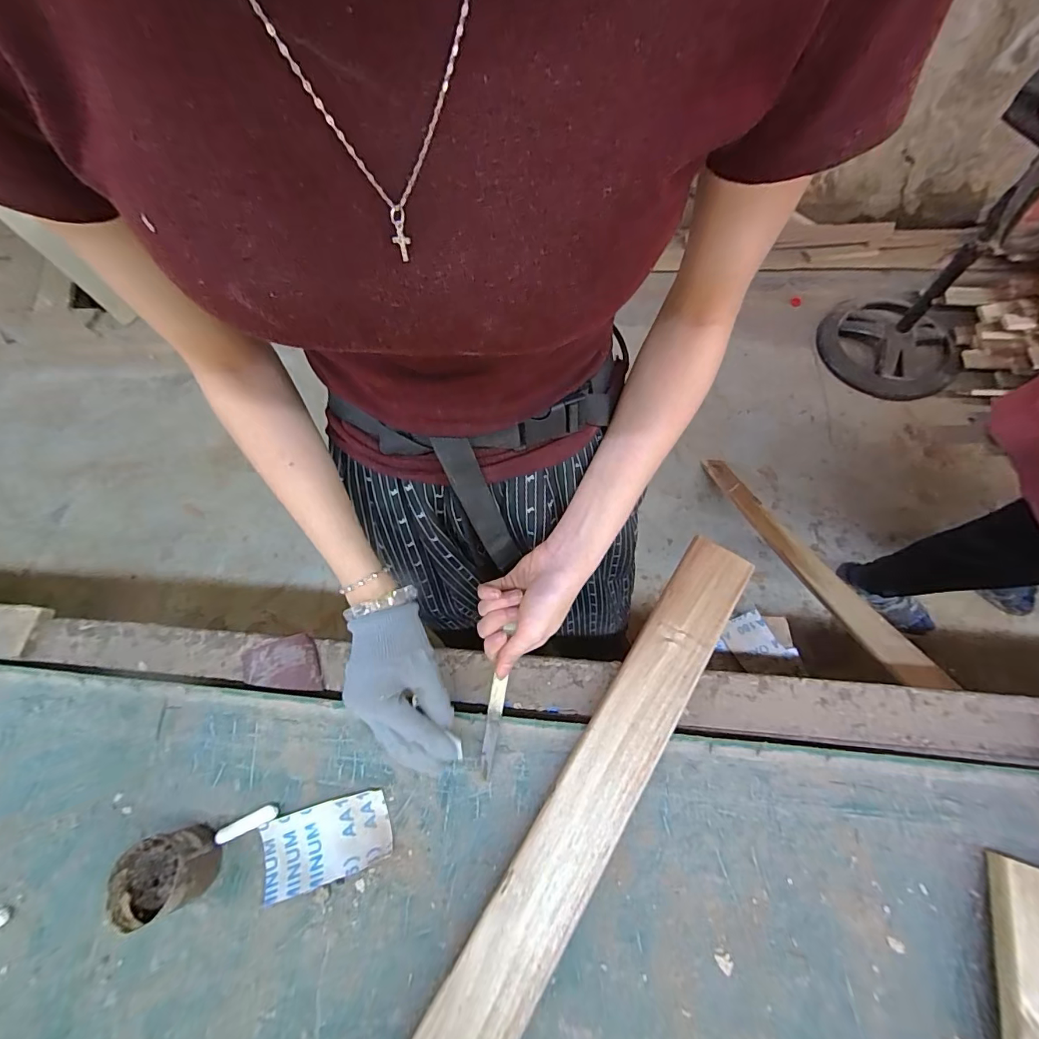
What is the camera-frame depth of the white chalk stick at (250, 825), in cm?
37.2
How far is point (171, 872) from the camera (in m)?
0.32
